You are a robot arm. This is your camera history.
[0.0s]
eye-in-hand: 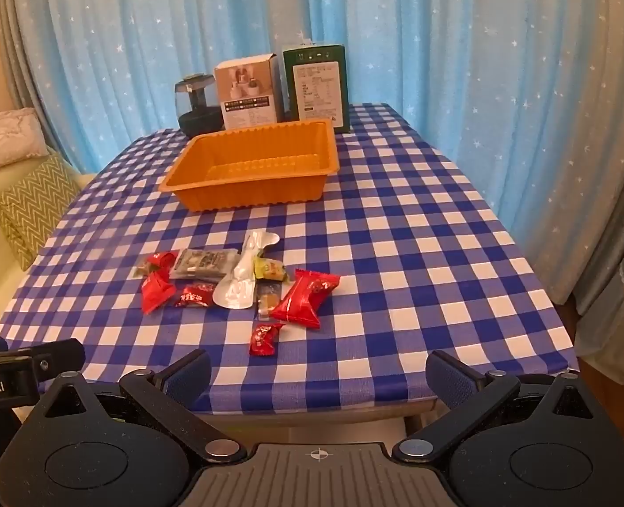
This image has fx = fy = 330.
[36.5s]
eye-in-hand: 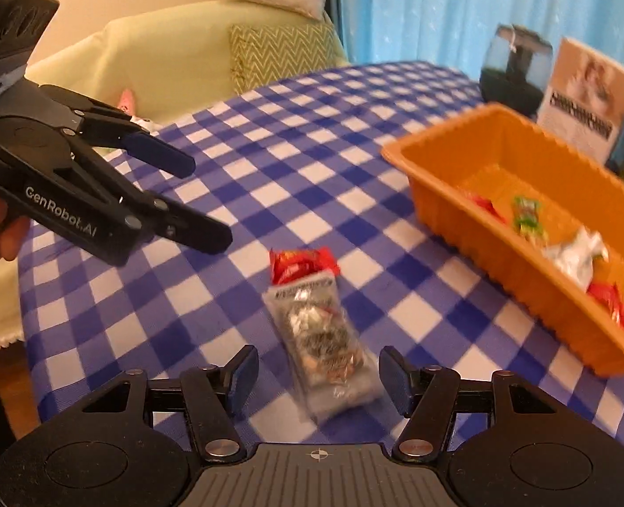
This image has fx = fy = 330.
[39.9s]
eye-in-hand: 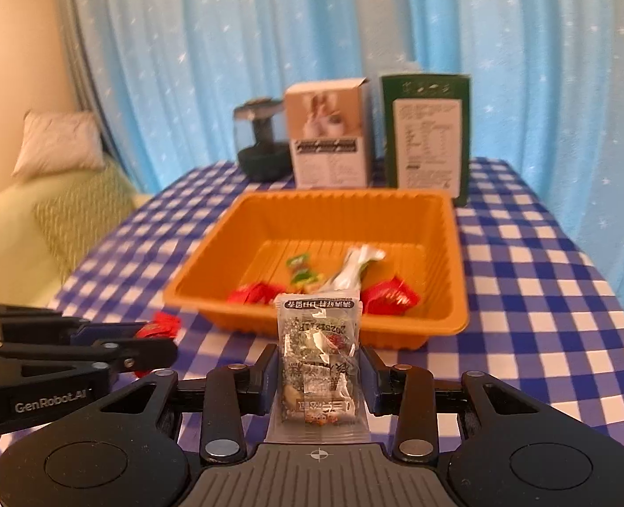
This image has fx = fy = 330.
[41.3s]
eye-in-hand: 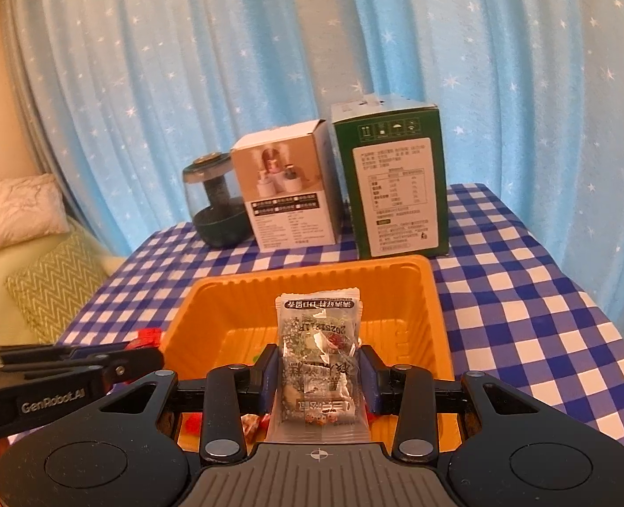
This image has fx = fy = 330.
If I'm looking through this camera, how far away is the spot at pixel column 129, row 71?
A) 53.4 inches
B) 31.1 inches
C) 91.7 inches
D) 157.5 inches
B
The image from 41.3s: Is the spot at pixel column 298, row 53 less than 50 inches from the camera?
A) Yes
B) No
A
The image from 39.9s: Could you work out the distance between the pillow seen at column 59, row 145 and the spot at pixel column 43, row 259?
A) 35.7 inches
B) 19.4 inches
B
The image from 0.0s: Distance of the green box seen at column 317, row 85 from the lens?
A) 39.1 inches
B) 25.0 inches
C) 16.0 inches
B
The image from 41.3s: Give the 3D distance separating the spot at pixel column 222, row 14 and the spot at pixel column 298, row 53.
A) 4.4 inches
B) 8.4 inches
B
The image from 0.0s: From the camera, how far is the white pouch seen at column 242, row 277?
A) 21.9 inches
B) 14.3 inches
B
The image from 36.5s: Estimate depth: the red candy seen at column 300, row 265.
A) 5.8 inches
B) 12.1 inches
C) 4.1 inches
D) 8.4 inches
D
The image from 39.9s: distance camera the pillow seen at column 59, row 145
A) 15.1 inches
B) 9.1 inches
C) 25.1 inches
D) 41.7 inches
D
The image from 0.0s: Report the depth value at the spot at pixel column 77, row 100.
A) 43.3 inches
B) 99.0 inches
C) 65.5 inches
A
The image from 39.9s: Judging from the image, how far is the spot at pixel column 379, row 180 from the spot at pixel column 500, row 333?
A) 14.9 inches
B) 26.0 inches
A
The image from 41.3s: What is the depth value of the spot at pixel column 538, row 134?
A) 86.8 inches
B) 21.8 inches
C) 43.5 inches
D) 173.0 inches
B
